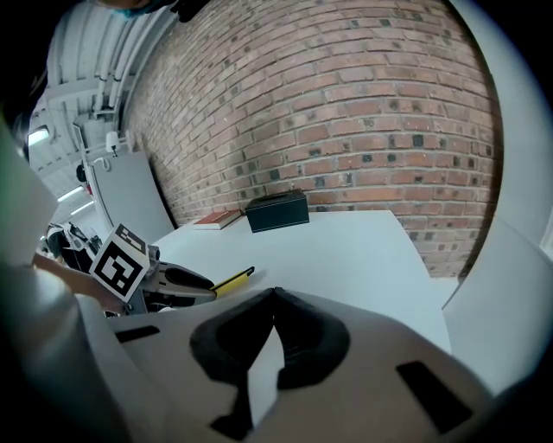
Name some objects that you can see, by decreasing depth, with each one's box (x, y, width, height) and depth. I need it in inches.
red book: [194, 210, 47, 20]; 23.4 in
black box: [245, 189, 64, 44]; 16.0 in

